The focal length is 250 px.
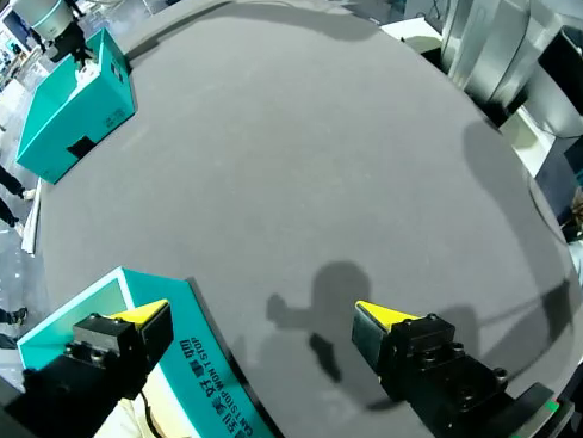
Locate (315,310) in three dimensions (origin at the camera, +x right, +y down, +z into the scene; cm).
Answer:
(3.1, 11.4, 30.0)

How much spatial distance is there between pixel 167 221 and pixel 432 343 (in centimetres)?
37.6

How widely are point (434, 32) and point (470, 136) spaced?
0.85 meters

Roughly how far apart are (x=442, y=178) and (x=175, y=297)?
40.7 cm

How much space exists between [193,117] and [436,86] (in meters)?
0.48

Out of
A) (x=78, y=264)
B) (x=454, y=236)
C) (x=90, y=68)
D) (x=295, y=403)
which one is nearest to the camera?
(x=295, y=403)

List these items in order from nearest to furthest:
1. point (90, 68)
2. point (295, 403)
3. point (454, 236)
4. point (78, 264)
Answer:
point (295, 403) → point (454, 236) → point (78, 264) → point (90, 68)

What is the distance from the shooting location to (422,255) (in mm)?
306

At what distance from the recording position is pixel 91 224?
0.37 meters

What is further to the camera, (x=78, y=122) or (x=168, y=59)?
(x=168, y=59)

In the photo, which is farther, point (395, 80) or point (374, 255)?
point (395, 80)

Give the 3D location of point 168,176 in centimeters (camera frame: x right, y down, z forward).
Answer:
(-20.4, -7.2, 38.1)

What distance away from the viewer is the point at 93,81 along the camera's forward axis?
31.4cm

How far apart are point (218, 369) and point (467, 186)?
43.6 cm

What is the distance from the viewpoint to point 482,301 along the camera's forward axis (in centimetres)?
27.5

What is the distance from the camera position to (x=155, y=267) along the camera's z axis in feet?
1.10

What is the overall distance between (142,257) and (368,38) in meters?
0.64

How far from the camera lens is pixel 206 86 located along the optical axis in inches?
17.30

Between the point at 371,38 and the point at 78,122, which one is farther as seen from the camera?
the point at 371,38

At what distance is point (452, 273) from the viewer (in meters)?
0.29

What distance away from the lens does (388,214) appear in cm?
32.9

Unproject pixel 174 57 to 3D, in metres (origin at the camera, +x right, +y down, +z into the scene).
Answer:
(-0.291, -0.411, 0.496)

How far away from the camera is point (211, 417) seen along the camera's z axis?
6.86 inches
